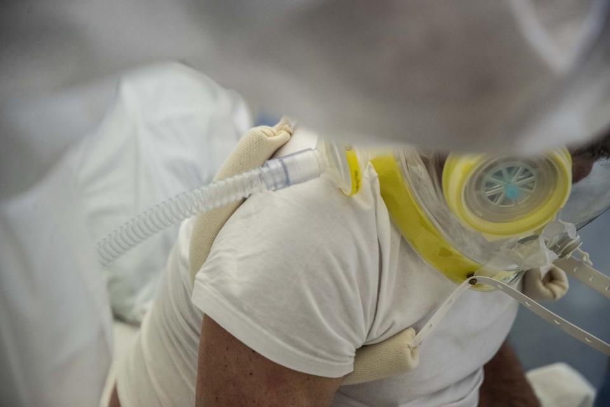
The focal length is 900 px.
Straight-line distance, the mask filter disc at 507,191 to the short sleeve hem at 262,336: 11.5 in.
Straight-line distance, pixel 436,23 to the t-shirt sleeve at 297,277: 16.7 in.
Straight-line distance, pixel 373,35 to pixel 23,169: 10.5 in.
Of the t-shirt sleeve at 297,277 and pixel 436,23, the camera is closer to pixel 436,23.
